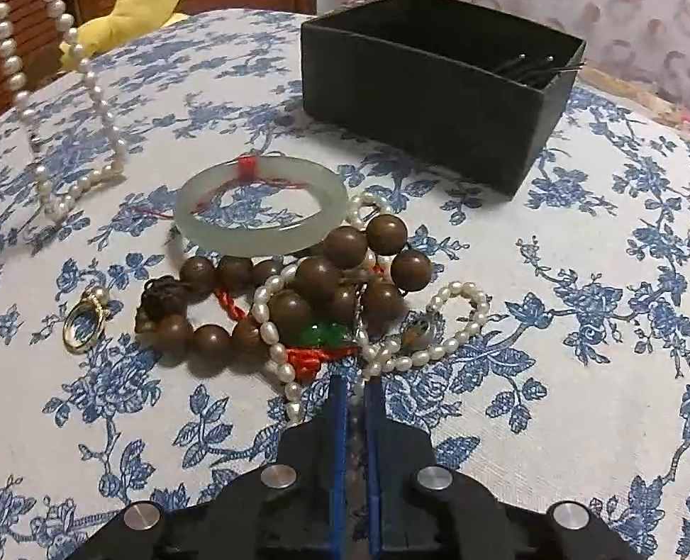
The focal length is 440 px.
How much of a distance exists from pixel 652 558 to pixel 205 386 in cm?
15.5

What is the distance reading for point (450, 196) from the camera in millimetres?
195

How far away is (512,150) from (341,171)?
81 mm

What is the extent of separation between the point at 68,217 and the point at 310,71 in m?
0.147

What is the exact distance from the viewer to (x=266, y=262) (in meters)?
0.151

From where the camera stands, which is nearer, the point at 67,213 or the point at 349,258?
the point at 349,258

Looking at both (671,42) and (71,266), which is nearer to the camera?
(71,266)

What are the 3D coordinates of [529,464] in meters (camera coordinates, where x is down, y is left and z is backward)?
(0.056, -0.055, -0.115)

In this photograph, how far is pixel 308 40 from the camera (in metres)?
0.202

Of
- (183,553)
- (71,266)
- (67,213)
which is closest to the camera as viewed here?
(183,553)

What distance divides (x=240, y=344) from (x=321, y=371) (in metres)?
0.027

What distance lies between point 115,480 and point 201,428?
0.033m

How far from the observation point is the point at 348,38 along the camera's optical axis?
188 mm

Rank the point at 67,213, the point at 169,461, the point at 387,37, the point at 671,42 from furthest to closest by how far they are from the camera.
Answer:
the point at 671,42 → the point at 387,37 → the point at 67,213 → the point at 169,461

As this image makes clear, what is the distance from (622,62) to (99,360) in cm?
215.9

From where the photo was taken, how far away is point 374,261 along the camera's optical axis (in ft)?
0.470

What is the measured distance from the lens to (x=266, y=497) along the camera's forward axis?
7.1 cm

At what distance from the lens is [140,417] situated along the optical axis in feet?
0.405

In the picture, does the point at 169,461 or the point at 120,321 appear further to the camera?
the point at 120,321

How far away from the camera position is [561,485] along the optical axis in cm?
11.0

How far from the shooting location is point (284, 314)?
13.2 centimetres

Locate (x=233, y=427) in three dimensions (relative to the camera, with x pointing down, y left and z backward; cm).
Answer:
(4.4, 3.4, -12.4)

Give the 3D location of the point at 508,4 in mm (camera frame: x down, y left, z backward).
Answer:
(-1270, -740, -1617)
